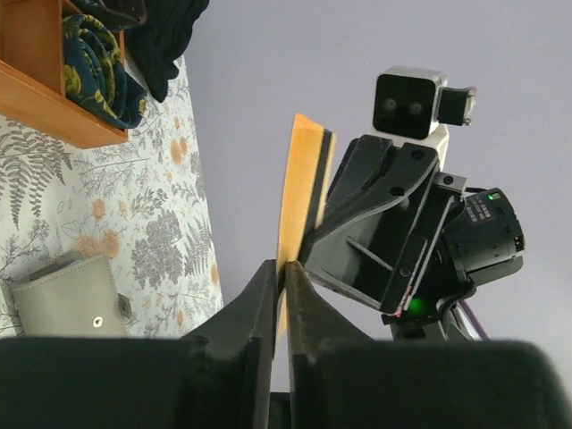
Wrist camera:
The grey card holder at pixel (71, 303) lies to the gripper's left.
The grey card holder sits 0.289 m from the camera.
